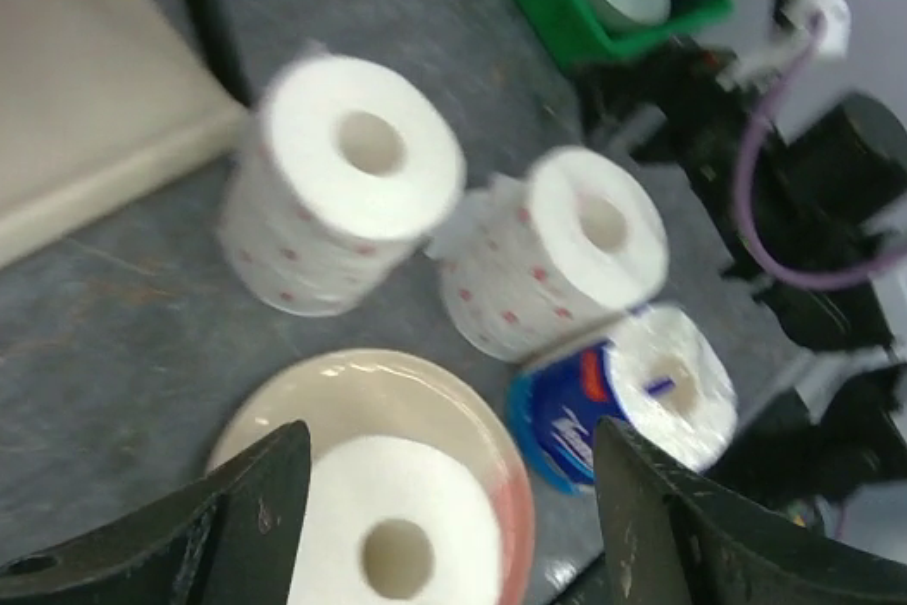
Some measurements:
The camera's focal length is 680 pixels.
How wide does the roll near 350,161 measure?
A. 63 mm B. 102 mm C. 39 mm
B

Guess the length of the roll near 350,161.
A. 146 mm B. 89 mm
A

How far back from the lens is the roll near 350,161?
A. 737 mm B. 359 mm
B

